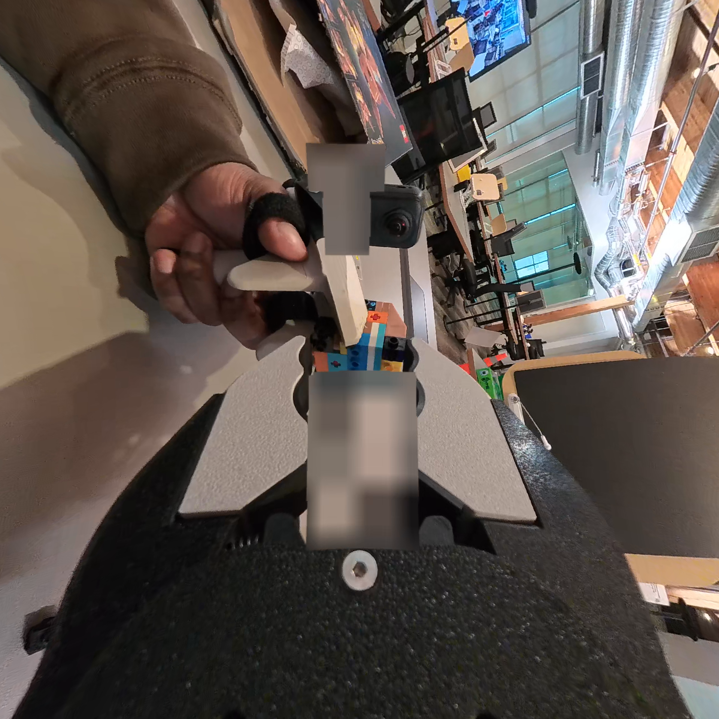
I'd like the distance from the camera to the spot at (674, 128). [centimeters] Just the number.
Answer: 392.9
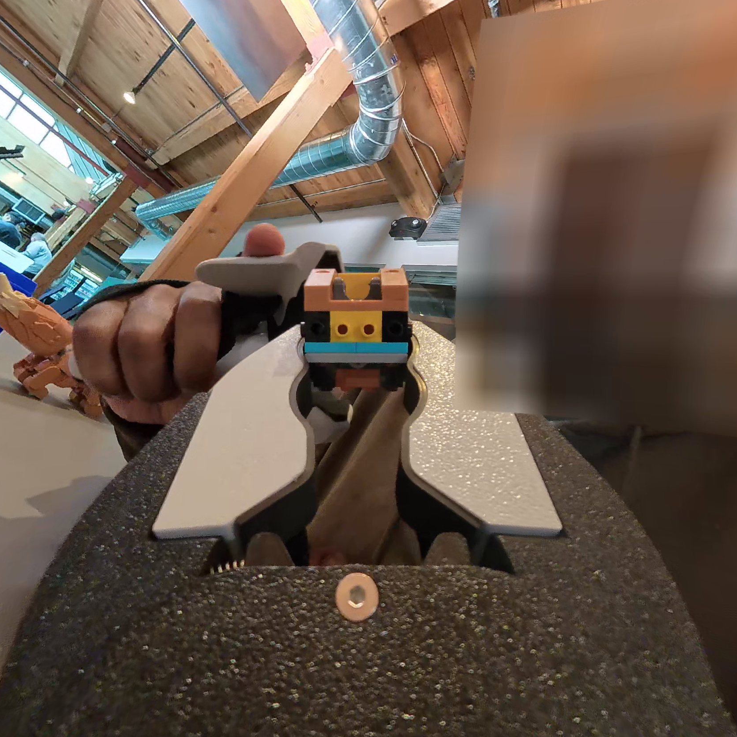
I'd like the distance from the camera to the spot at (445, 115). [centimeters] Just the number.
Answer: 255.0
